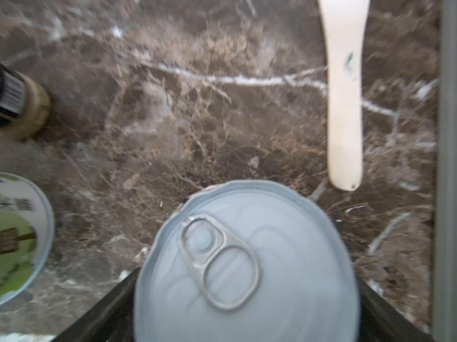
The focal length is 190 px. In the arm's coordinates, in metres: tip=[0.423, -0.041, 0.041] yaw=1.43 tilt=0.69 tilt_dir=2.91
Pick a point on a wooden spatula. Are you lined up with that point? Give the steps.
Wooden spatula: pixel (344, 14)
Where the gripper would land if it went straight down: (236, 266)
Error right in the image ≈ 0.090 m
Error up in the image ≈ 0.183 m
Image right, in the arm's axes = (cos(yaw), sin(yaw)) = (cos(1.43), sin(1.43)) = (0.140, 0.990)
Image up, in the arm's axes = (-sin(yaw), cos(yaw)) = (-0.990, 0.140)
Move = error right · image right + error up · image up = 0.090 · (0.140, 0.990) + 0.183 · (-0.990, 0.140) = (-0.169, 0.115) m
Goal = tip + move = (0.423, -0.041) + (-0.169, 0.115) = (0.254, 0.074) m
Distance to move = √((-0.169)² + 0.115²) = 0.204 m
Lined up (within 0.02 m)? 0.204 ≥ 0.02, so no
